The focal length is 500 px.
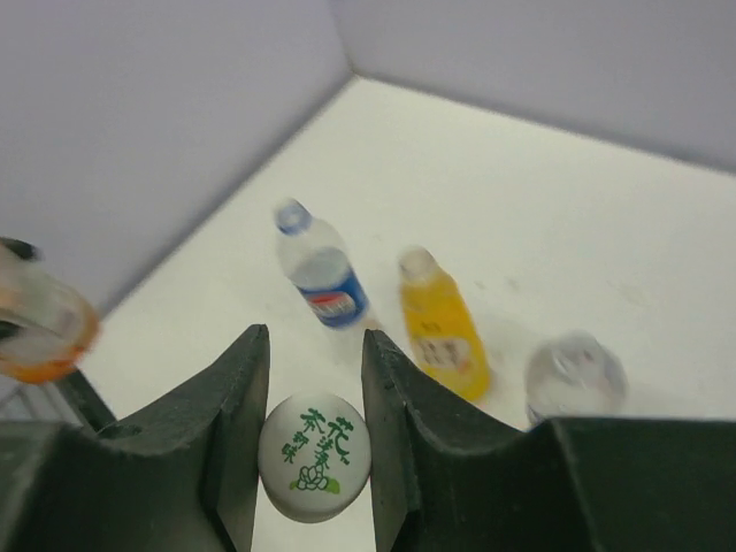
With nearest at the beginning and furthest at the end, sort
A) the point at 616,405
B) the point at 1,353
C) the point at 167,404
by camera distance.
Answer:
the point at 167,404 < the point at 1,353 < the point at 616,405

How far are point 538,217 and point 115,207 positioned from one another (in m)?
0.59

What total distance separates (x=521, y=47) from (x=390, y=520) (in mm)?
708

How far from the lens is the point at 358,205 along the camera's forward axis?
2.459 ft

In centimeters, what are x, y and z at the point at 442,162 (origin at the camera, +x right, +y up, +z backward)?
(10.9, 16.9, -75.6)

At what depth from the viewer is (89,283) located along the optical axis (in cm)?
71.3

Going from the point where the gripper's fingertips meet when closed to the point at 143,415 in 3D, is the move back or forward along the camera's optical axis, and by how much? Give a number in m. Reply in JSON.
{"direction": "back", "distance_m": 0.069}

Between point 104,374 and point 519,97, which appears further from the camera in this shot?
point 519,97

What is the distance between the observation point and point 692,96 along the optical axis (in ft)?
1.93

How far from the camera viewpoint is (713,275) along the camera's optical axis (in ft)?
1.83

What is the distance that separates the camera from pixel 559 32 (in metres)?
0.63

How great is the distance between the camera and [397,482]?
86 mm

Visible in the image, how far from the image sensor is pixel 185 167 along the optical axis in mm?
758

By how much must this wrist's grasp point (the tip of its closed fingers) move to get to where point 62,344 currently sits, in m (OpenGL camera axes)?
(-0.169, -0.023, -0.137)

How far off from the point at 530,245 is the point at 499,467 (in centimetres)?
62.1

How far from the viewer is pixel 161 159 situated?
0.72m

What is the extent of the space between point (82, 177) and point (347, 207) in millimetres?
374

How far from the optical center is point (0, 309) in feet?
0.72

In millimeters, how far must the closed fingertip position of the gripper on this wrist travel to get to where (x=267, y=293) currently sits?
561

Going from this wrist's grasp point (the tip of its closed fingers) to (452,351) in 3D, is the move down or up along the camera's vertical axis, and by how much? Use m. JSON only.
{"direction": "down", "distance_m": 0.048}

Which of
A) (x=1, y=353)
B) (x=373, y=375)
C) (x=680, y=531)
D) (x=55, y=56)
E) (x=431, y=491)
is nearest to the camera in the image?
(x=680, y=531)

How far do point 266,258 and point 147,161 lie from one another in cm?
22.3

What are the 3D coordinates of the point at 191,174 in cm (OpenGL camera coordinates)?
(-28.0, 16.2, -76.9)

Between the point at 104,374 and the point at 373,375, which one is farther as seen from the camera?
the point at 104,374

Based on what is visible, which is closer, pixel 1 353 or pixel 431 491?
pixel 431 491

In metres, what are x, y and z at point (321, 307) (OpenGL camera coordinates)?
(-0.050, -0.033, -0.527)

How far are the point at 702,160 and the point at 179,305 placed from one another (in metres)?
0.72
